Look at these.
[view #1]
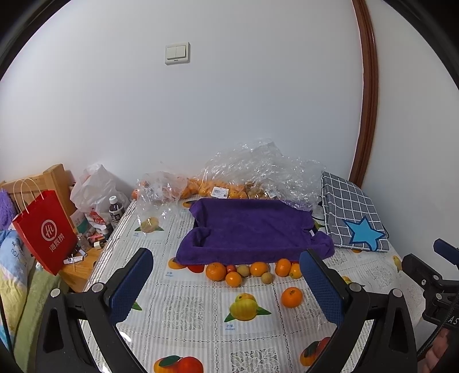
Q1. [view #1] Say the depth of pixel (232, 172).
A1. About 628 mm

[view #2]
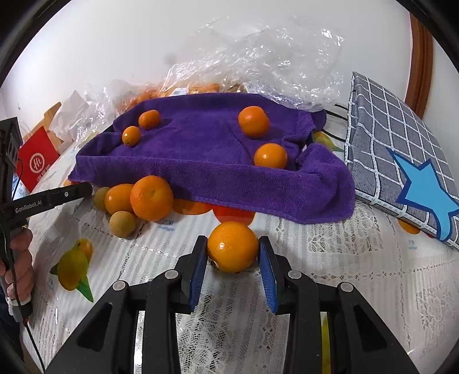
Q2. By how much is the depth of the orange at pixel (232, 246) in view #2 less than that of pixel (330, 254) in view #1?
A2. 286 mm

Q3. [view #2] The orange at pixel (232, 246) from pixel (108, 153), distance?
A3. About 269 mm

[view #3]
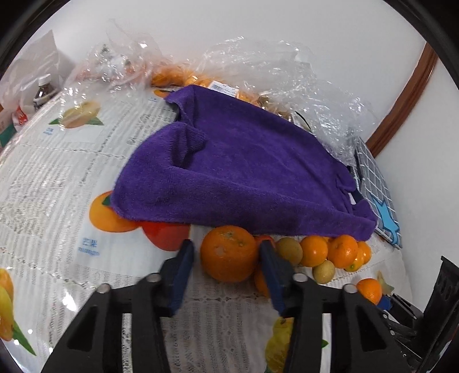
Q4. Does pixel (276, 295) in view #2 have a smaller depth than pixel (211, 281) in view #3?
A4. Yes

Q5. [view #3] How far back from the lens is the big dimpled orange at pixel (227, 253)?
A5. About 105 mm

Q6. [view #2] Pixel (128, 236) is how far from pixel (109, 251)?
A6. About 26 mm

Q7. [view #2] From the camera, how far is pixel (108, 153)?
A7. About 238 mm

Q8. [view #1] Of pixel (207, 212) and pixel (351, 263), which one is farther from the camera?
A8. Pixel (207, 212)

